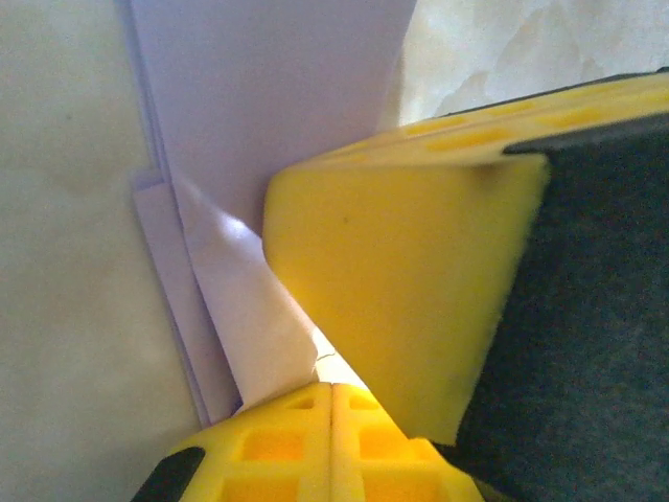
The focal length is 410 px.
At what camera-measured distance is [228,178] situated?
6.1cm

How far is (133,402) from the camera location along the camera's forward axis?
0.06 metres

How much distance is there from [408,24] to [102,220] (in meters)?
0.06

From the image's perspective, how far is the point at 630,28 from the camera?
5.36 inches

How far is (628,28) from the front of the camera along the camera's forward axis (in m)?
0.14

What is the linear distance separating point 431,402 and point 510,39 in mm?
88

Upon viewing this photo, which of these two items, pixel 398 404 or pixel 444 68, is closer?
pixel 398 404

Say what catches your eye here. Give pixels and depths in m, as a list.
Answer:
- lavender paper [272, 115]: 0.062 m

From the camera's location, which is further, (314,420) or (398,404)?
(314,420)

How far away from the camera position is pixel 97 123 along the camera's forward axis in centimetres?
4.8

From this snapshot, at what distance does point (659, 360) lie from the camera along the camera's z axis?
0.03 meters

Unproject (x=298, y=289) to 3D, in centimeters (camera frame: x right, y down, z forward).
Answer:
(-0.4, 0.5, 6.1)

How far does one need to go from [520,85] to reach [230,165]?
0.08 meters

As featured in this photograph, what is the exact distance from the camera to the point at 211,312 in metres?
0.07

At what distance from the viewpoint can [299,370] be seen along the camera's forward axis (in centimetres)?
8.5

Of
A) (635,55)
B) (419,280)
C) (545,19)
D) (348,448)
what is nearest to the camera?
(419,280)

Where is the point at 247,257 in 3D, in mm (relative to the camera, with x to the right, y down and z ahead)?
(-13, 1, 68)
